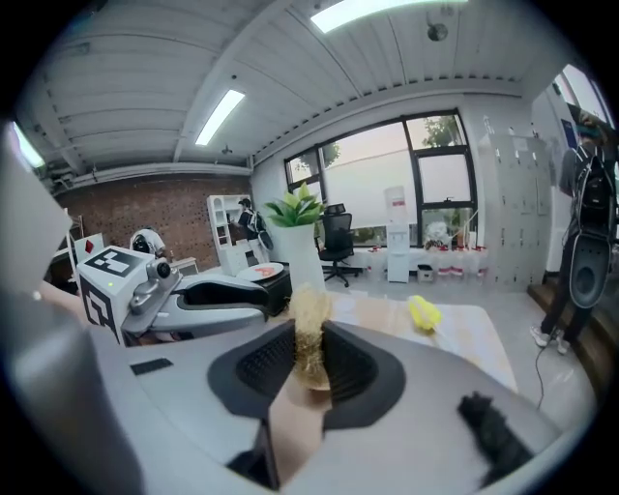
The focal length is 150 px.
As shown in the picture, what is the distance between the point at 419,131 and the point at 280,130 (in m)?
2.58

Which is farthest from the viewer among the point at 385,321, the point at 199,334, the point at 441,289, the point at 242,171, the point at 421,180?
the point at 242,171

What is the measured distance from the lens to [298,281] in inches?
14.51

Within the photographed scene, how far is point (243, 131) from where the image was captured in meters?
2.18

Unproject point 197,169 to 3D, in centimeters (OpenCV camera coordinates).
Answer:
(-242.1, -167.8, 238.4)

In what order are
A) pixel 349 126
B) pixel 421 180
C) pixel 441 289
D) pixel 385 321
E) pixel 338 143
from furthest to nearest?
pixel 338 143 > pixel 349 126 > pixel 421 180 > pixel 441 289 > pixel 385 321

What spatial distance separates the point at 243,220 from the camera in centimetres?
318.8

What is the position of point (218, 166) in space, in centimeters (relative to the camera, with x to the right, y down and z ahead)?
(-211.5, -184.8, 268.0)

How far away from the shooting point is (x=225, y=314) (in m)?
0.10

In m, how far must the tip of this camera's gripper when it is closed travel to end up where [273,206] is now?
0.30

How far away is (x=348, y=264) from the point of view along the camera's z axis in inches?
95.57

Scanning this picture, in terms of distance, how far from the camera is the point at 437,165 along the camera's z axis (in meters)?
1.70

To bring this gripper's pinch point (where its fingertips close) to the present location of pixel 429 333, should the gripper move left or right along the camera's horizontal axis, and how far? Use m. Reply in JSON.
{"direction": "right", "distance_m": 0.260}

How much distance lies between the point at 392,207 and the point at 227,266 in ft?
10.59

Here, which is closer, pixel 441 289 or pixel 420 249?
pixel 441 289

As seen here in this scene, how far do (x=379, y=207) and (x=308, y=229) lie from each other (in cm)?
255.7

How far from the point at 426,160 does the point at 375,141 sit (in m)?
0.93

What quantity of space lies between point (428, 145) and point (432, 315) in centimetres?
284.7

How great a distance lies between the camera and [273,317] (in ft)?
1.30

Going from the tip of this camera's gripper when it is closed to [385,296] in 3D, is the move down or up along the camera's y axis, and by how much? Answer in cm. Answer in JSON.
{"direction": "down", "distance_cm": 57.0}

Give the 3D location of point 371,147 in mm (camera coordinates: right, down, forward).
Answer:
(1082, -1846, 2222)

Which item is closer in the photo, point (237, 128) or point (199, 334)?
point (199, 334)

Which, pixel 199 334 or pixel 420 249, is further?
pixel 420 249

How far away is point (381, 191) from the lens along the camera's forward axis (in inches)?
93.21

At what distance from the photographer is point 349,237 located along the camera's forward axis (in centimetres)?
233.5

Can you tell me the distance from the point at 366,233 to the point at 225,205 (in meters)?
3.13

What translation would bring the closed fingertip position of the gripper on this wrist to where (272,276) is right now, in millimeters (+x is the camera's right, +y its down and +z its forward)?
(-117, 34, 331)
